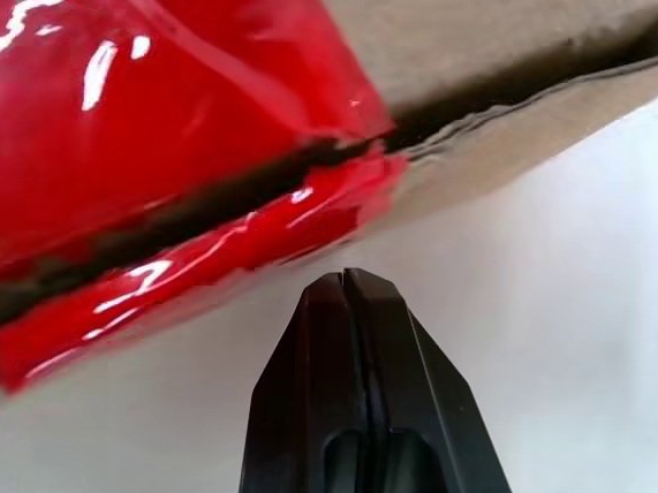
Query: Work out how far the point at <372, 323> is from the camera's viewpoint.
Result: 6.9 cm
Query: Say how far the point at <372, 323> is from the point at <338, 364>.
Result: 0.9 cm
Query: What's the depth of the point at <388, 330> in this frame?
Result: 6.9 cm
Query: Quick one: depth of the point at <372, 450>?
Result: 6.0 cm
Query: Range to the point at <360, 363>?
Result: 6.4 cm
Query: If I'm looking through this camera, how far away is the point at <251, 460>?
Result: 6.2 cm
